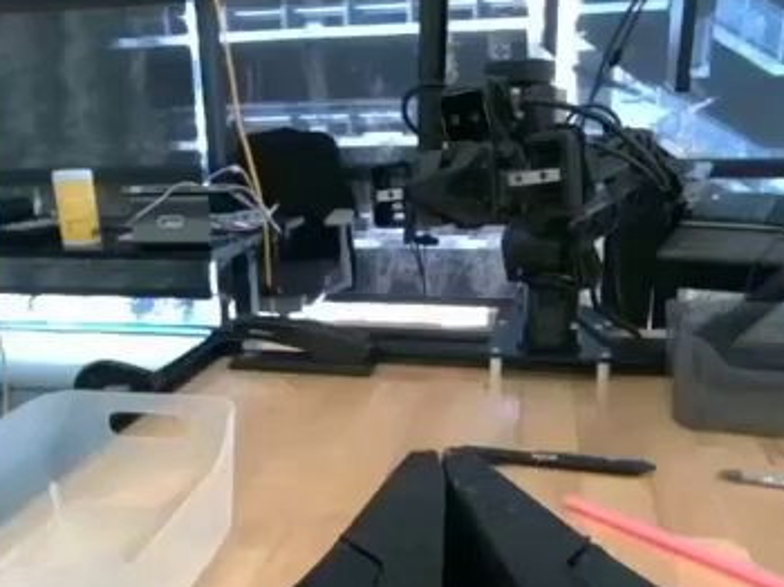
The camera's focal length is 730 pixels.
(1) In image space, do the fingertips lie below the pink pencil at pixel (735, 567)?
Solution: No.
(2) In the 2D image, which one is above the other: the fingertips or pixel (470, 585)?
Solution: The fingertips appear above pixel (470, 585) in the 2D image.
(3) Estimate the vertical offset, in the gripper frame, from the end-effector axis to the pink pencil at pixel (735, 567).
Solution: It's 0.198 m down in the gripper's frame.
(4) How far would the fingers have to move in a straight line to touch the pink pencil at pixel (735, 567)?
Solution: Distance is 0.378 m.
